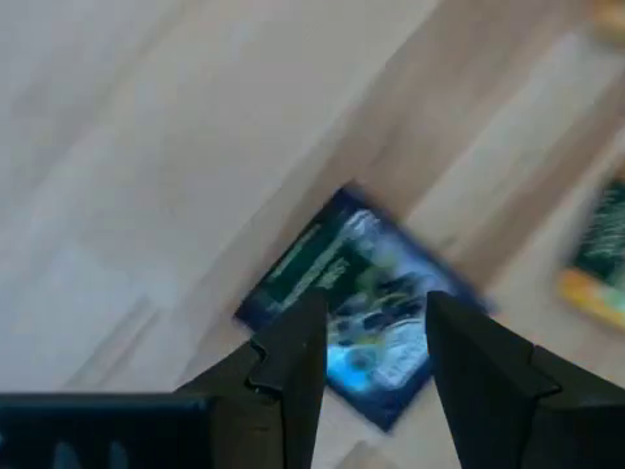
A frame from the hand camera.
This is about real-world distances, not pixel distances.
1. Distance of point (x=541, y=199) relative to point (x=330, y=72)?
96 millimeters
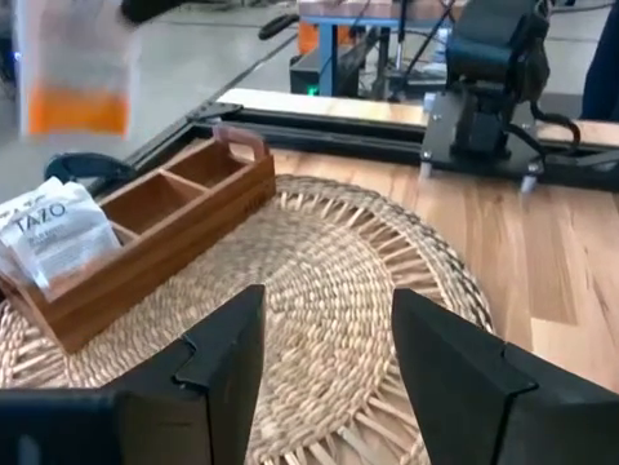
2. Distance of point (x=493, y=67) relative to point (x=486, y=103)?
48 millimeters
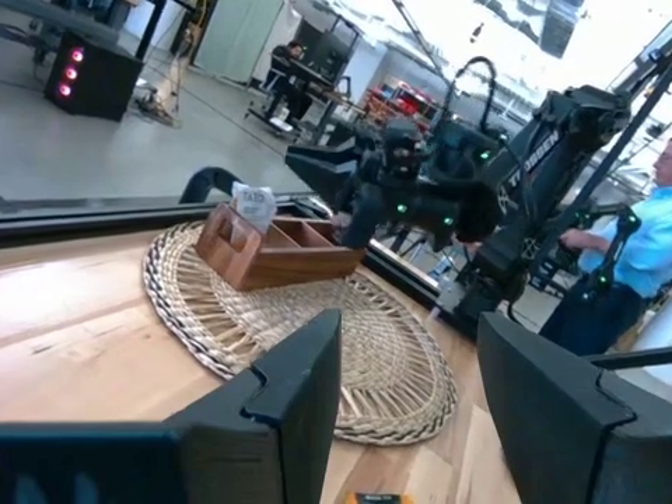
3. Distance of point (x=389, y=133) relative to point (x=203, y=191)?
330 millimeters
